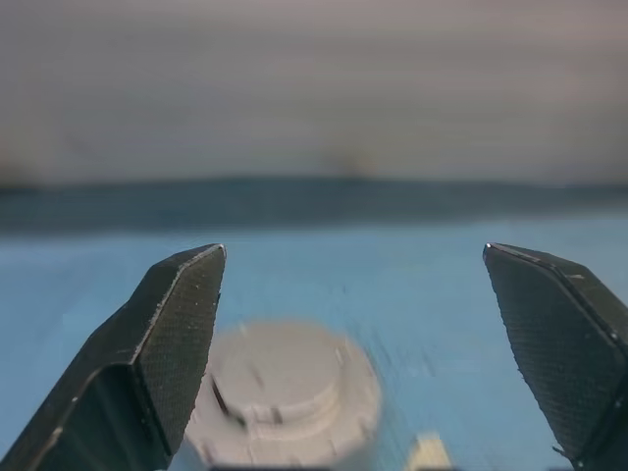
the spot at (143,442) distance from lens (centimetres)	6.6
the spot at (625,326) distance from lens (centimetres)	6.2
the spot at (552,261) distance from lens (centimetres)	7.8
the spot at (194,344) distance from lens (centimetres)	8.3
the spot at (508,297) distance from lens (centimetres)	9.1
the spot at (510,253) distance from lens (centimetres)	9.0
